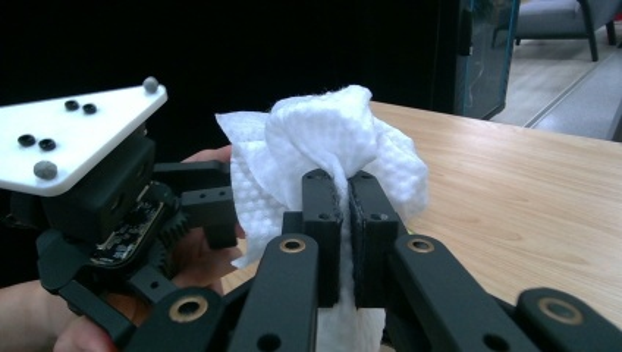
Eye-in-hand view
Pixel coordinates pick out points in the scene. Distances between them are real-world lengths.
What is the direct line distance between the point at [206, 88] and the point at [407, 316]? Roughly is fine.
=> approx. 115 cm
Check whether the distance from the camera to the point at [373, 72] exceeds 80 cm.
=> yes
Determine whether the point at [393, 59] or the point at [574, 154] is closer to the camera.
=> the point at [574, 154]
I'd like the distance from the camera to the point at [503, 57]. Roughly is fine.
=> approx. 169 cm
